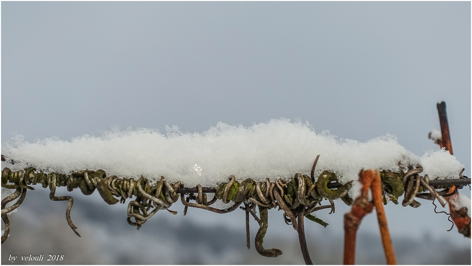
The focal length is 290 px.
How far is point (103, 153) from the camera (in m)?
0.142
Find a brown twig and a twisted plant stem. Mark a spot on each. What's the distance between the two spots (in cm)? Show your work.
Brown twig: pixel (454, 213), depth ≈ 13.1 cm
Twisted plant stem: pixel (263, 234), depth ≈ 12.8 cm
Gap in the image plane ≈ 8.6 cm
Depth gap = 13.1 − 12.8 = 0.3 cm
Distance = √(gap in the image plane² + depth gap²) = √(8.6² + 0.3²) = 8.6 cm
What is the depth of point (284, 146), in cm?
13.8
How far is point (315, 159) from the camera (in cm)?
13.0
